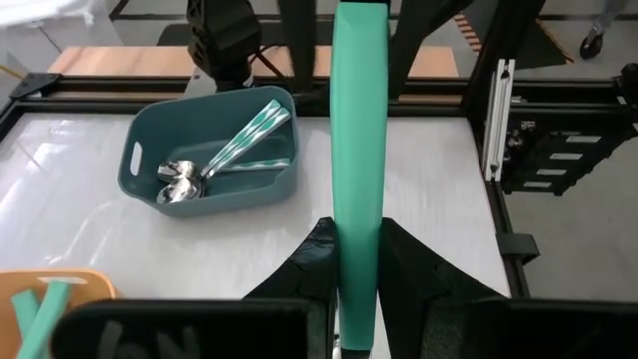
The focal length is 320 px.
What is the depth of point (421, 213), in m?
0.396
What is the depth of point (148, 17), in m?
2.384
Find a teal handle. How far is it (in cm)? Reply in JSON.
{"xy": [244, 166], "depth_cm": 43.5}
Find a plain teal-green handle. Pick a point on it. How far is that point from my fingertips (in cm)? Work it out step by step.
Where the fingertips would meet: at (351, 239), depth ≈ 11.0 cm
Plain teal-green handle: at (360, 38), depth ≈ 9.0 cm
Forward = object depth - fingertip depth = 9.0 - 11.0 = -2.0 cm
Right of the fingertips ≈ 0.1 cm
Down from the fingertips ≈ -5.9 cm
Total distance = √(forward² + right² + down²) = √((-2.0)² + 0.1² + (-5.9)²) = 6.2 cm
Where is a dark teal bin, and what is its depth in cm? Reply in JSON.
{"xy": [182, 129], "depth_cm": 44.8}
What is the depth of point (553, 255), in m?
1.158
